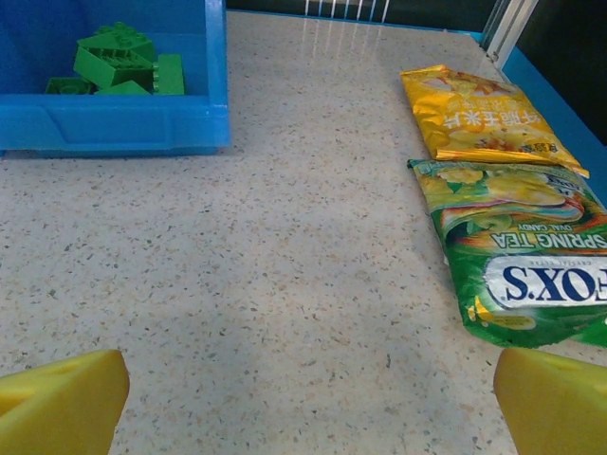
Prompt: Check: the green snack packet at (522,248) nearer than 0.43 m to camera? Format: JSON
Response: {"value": true}

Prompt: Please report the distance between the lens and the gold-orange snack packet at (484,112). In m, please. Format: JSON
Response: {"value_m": 0.333}

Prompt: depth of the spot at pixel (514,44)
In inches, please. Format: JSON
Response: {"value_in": 20.3}

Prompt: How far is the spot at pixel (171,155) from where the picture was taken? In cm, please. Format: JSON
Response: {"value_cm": 28.9}

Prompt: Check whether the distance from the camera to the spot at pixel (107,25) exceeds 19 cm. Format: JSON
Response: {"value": true}

